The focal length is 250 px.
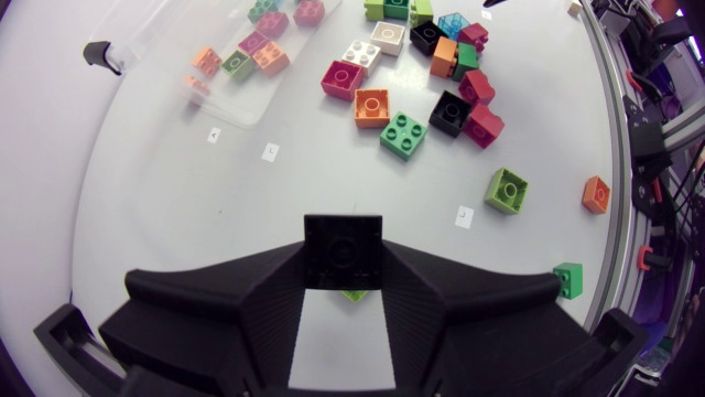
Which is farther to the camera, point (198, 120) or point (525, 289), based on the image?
point (198, 120)

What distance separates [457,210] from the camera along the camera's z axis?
0.208 meters

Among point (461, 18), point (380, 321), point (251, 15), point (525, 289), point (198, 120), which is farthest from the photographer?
point (198, 120)

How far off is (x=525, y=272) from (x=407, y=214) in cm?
13.9

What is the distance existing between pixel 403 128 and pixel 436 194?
0.066 meters

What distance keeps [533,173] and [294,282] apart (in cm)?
24.8

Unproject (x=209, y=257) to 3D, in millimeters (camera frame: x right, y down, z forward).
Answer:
(-143, 84, 235)

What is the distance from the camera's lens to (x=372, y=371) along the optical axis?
0.186 meters

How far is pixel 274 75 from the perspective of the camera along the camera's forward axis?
0.247 metres

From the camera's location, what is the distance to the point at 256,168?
0.247 metres

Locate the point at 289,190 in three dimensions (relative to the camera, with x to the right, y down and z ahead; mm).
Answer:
(-51, 10, 236)

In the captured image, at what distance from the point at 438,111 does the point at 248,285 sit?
22.2cm

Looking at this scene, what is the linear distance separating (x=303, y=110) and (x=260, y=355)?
0.237m

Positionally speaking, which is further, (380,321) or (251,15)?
(380,321)

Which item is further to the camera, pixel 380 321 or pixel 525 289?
pixel 380 321

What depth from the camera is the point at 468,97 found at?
8.60 inches

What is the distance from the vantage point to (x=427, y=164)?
221 millimetres

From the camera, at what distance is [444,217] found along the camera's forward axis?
209mm

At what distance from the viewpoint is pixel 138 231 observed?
0.854 feet

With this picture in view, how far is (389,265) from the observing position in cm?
8.7

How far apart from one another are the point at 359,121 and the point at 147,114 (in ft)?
1.136

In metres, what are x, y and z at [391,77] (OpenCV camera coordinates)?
(0.052, -0.108, 0.246)

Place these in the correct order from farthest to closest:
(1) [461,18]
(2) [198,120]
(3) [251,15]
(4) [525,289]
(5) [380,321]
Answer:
1. (2) [198,120]
2. (1) [461,18]
3. (5) [380,321]
4. (3) [251,15]
5. (4) [525,289]
